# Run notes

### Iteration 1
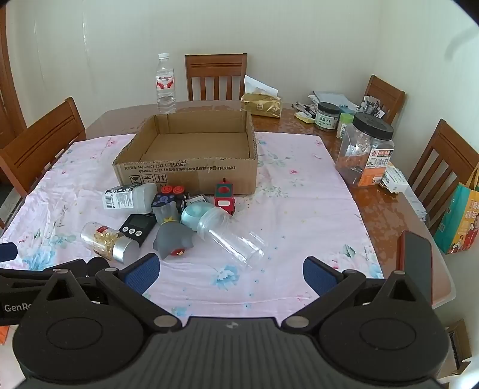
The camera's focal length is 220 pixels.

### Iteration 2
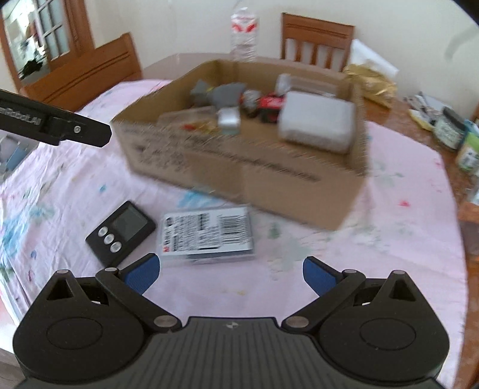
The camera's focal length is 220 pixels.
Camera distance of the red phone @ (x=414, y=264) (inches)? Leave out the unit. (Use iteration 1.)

10.6

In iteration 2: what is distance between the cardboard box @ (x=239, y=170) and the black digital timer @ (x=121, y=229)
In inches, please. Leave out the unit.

5.0

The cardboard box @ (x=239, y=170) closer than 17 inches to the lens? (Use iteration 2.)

Yes

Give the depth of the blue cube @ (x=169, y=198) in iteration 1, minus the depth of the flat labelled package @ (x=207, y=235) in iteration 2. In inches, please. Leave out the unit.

5.8

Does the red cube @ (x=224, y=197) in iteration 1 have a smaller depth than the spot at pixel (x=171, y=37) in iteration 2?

Yes

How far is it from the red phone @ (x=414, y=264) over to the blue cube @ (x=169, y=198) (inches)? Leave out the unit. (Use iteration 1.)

16.7

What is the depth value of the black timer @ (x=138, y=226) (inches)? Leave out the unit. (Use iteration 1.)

13.2

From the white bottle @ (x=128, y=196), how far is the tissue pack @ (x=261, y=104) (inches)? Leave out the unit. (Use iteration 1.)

20.2

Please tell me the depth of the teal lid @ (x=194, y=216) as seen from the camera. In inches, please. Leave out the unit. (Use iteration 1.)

12.0

